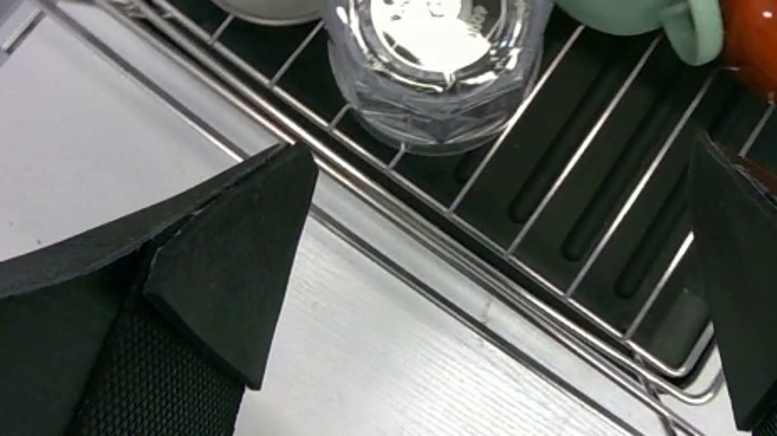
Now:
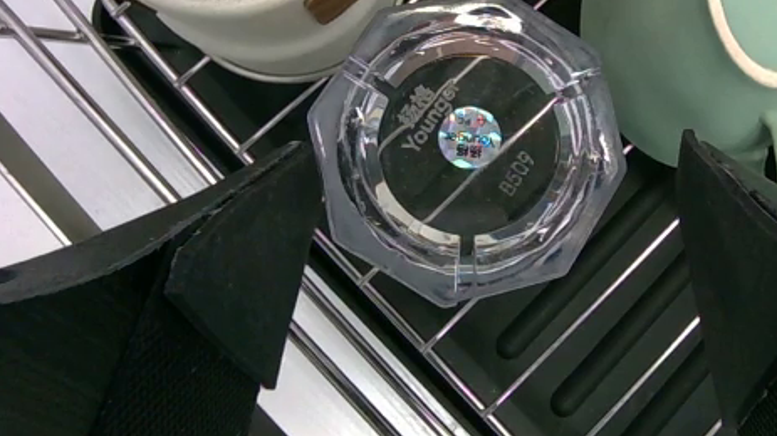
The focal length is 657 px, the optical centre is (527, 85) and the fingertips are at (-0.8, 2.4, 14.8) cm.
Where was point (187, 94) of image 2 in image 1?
[219, 49]
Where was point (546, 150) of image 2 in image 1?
[494, 2]
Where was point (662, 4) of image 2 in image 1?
out of view
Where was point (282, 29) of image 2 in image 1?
out of view
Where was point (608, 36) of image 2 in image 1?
out of view
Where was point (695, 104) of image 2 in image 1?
out of view
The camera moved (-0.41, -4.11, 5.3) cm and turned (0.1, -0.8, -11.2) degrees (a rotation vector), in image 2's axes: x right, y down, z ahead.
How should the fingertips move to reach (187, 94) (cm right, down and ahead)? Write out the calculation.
Match in image 1: (219, 49)
Lens distortion: small
Corrected for the turn = (219, 49) rotated by (-0.1, 0.8, 11.2) degrees = (243, -7)
Parallax in y = -7 - 94 = -101 px
Pixels from centre = -7 - 85 = -92 px
Depth = (focal length * move down - pixels from centre * move ahead) / parallax = (657 * (-4.11) - (-92) * 5.3) / (-101) = (-2700.27 - (-487.6)) / (-101) = -2212.67 / (-101) = 21.9 cm
Right of the camera: about -11.5 cm
Down from the camera: about 0.3 cm
Offset = (right, down, depth) - fingertips = (-11.5, 0.3, 21.9) - (-0.8, 2.4, 14.8) = (-10.7, -2.1, 7.1) cm
If I closed now, would that point be between the fingertips? no
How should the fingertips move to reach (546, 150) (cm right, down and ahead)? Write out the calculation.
Match in image 1: (494, 2)
Lens distortion: small
Corrected for the turn = (494, 2) rotated by (-0.1, 0.8, 11.2) degrees = (520, -1)
Parallax in y = -1 - 150 = -151 px
Pixels from centre = -1 - 85 = -86 px
Depth = (focal length * move down - pixels from centre * move ahead) / parallax = (657 * (-4.11) - (-86) * 5.3) / (-151) = (-2700.27 - (-455.8)) / (-151) = -2244.47 / (-151) = 14.9 cm
Right of the camera = (x - centre x) * depth / focal length = (546 - 527) * 14.9 / 657 = 0.4 cm
Down from the camera = (y - centre y) * depth / focal length = (150 - 85) * 14.9 / 657 = 1.5 cm
Offset = (right, down, depth) - fingertips = (0.4, 1.5, 14.9) - (-0.8, 2.4, 14.8) = (1.2, -0.9, 0.1) cm
If I closed now, would that point be between the fingertips? maybe
